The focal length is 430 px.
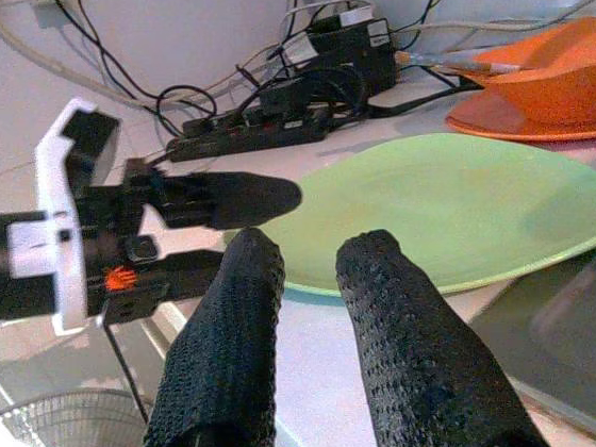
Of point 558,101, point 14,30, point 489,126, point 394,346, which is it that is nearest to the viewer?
point 394,346

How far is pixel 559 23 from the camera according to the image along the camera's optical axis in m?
0.497

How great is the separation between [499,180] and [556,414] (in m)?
0.188

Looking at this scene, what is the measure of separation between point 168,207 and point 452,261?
0.488 feet

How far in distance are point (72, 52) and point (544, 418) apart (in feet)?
2.324

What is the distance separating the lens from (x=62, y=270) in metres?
0.170

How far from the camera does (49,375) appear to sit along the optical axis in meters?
0.683

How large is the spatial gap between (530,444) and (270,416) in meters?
0.034

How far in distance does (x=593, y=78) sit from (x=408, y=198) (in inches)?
5.79

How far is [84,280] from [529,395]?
0.173 meters

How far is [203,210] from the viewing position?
206 millimetres

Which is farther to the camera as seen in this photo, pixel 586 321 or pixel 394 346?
pixel 586 321

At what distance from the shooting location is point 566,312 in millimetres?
182

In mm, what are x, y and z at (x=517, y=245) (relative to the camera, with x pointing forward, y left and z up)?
(227, -114, -11)

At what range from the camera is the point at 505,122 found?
37.6cm

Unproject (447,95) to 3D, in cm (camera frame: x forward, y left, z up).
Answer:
(51.9, -18.0, 15.5)

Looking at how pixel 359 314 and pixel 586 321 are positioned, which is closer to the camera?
pixel 359 314

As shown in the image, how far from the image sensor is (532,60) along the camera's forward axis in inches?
16.41

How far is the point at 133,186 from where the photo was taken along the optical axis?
0.195 meters

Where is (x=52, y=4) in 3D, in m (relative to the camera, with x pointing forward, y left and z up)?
(0.587, 0.348, 0.310)

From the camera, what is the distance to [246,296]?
0.246 ft

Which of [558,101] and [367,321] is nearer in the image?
[367,321]

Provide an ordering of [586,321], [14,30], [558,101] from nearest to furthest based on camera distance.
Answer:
[586,321], [558,101], [14,30]
